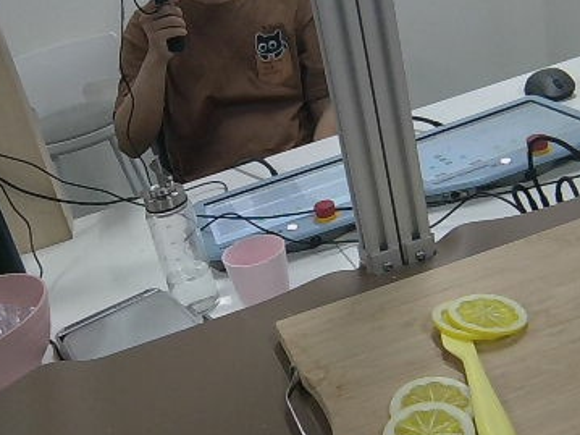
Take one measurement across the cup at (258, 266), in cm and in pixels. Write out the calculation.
Real span ≈ 6.8 cm
Endpoints: (231, 279), (286, 255)
Span in the image = sqrt((286 - 231)^2 + (279 - 255)^2) = 60 px
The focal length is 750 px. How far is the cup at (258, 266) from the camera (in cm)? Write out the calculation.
Depth = focal length * real span / span in the image = 750 * 6.8 / 60 = 85.0 cm
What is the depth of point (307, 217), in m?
1.041
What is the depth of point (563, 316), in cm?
55.9
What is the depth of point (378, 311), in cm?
62.7
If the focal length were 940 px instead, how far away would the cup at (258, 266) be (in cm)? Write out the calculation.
Depth = focal length * real span / span in the image = 940 * 6.8 / 60 = 106.5 cm
